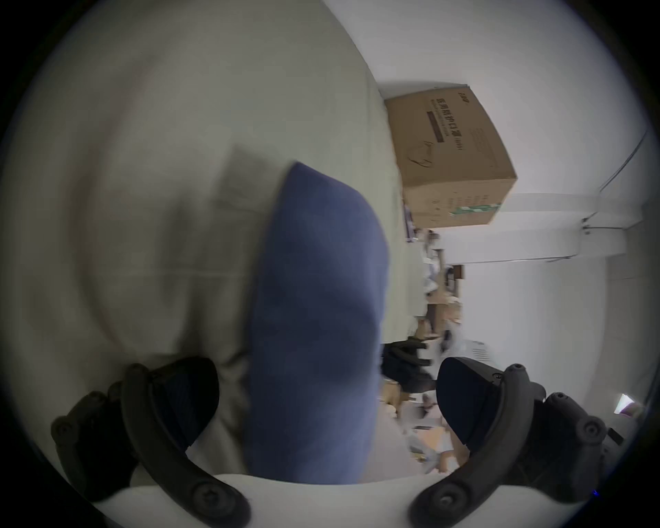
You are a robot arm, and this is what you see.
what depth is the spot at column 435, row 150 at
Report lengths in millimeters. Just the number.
626
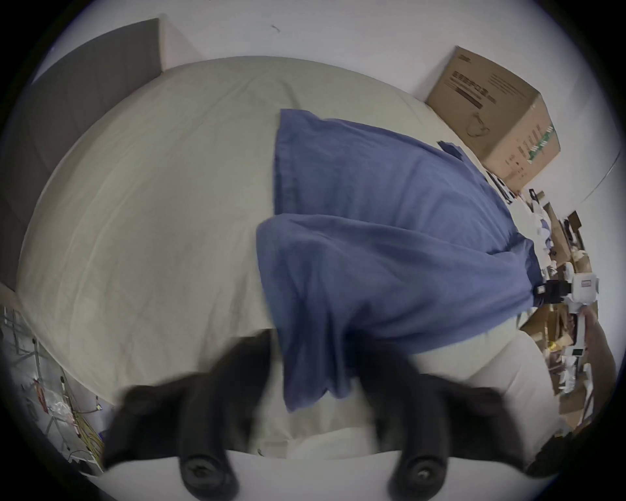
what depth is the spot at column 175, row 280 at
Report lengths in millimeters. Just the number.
123
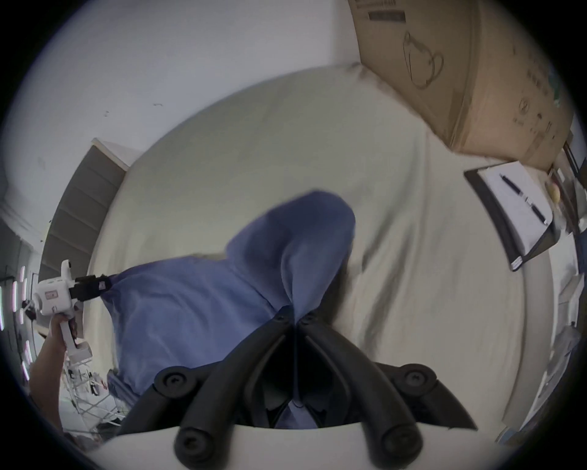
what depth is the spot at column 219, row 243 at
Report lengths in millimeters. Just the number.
244
